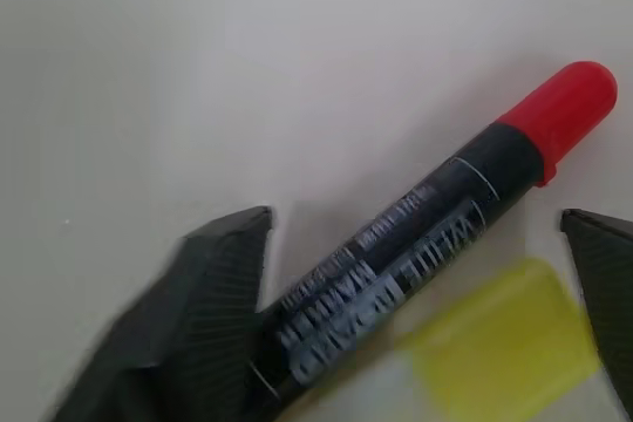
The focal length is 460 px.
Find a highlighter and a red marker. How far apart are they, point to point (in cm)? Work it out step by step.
Highlighter: pixel (505, 353), depth ≈ 10.2 cm
Red marker: pixel (438, 211), depth ≈ 10.1 cm
Difference across the image ≈ 3.5 cm
Depth difference = 10.2 − 10.1 = 0.1 cm
Total distance = √(difference across the image² + depth difference²) = √(3.5² + 0.1²) = 3.5 cm
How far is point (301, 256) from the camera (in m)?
0.114
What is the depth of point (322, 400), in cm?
10.2
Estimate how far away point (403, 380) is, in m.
0.101
